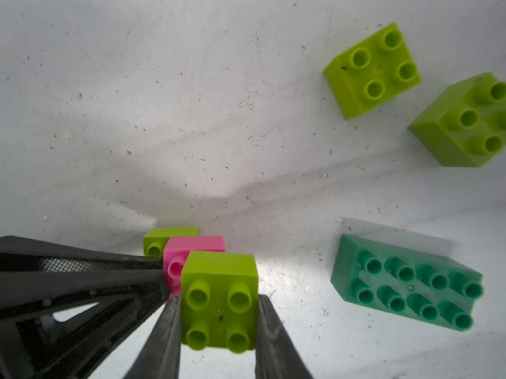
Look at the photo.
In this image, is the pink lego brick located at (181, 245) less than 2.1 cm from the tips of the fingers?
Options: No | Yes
No
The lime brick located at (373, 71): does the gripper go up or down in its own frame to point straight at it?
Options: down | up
up
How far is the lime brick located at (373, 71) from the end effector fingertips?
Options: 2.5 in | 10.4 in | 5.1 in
5.1 in
